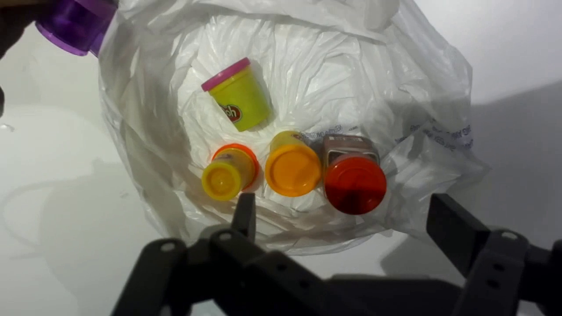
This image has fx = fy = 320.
Prompt: How much jaw opening does the pink-lidded tub at x=241, y=96 require?
Response: 4 centimetres

Prompt: What distance separates the orange tub at x=293, y=168 from the yellow tub at x=224, y=175?
Response: 6 centimetres

